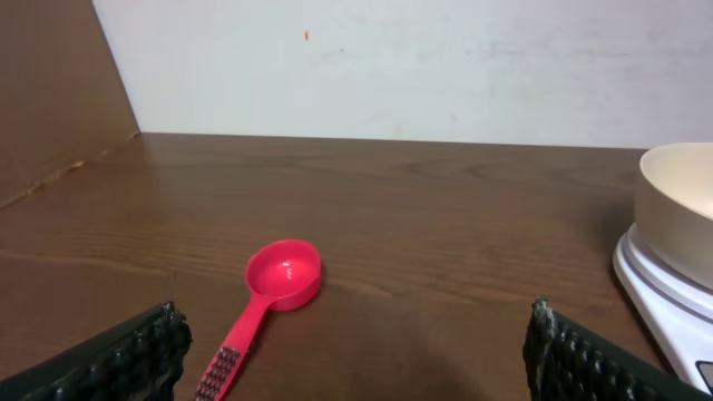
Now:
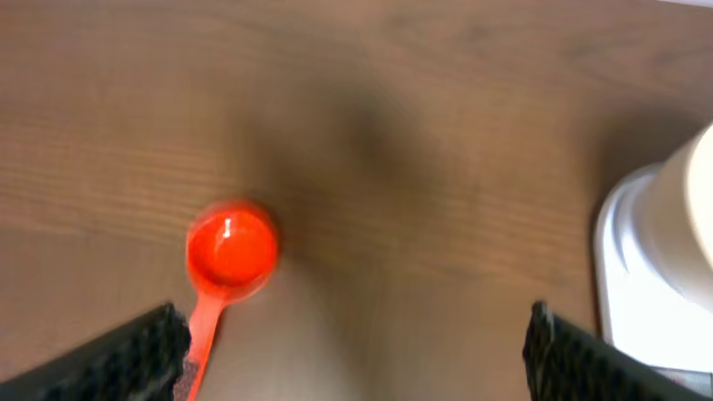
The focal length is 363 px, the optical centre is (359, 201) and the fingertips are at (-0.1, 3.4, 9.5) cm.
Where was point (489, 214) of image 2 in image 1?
[509, 262]
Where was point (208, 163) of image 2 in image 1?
[271, 234]
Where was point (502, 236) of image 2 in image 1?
[527, 276]
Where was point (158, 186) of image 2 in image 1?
[230, 246]
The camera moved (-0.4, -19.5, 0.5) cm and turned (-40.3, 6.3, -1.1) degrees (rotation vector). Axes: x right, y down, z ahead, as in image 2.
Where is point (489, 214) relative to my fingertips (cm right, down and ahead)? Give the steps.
Match in image 1: (509, 262)
Lens distortion: small
Corrected for the turn = (509, 262) rotated by (40.3, -6.3, 1.1) degrees = (482, -9)
Disparity in y = -9 − 214 = -223 px
Pixels from centre = -9 − 201 = -210 px
Depth = (focal length × move down − pixels from centre × move ahead) / disparity = (363 × (-19.5) − (-210) × 0.5) / (-223) = (-7078.5 − (-105)) / (-223) = -6973.5 / (-223) = 31.3 cm
Right of the camera = (x − centre x) × depth / focal length = (489 − 359) × 31.3 / 363 = 11.2 cm
Down from the camera = (y − centre y) × depth / focal length = (214 − 201) × 31.3 / 363 = 1.1 cm
From the fingertips = (right, down, depth) − fingertips = (11.2, 1.1, 31.3) − (-0.1, 3.4, 9.5) = (11.3, -2.3, 21.8) cm
Would the fingertips close on that exact spot? no
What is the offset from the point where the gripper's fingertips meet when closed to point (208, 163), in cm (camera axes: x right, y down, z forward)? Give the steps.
Match in image 1: (271, 234)
Lens distortion: small
Corrected for the turn = (271, 234) rotated by (40.3, -6.3, 1.1) degrees = (203, -62)
Disparity in y = -62 − 163 = -225 px
Pixels from centre = -62 − 201 = -263 px
Depth = (focal length × move down − pixels from centre × move ahead) / disparity = (363 × (-19.5) − (-263) × 0.5) / (-225) = (-7078.5 − (-131.5)) / (-225) = -6947 / (-225) = 30.9 cm
Right of the camera = (x − centre x) × depth / focal length = (208 − 359) × 30.9 / 363 = -12.9 cm
Down from the camera = (y − centre y) × depth / focal length = (163 − 201) × 30.9 / 363 = -3.2 cm
From the fingertips = (right, down, depth) − fingertips = (-12.9, -3.2, 30.9) − (-0.1, 3.4, 9.5) = (-12.8, -6.6, 21.4) cm
Would the fingertips close on that exact spot? no
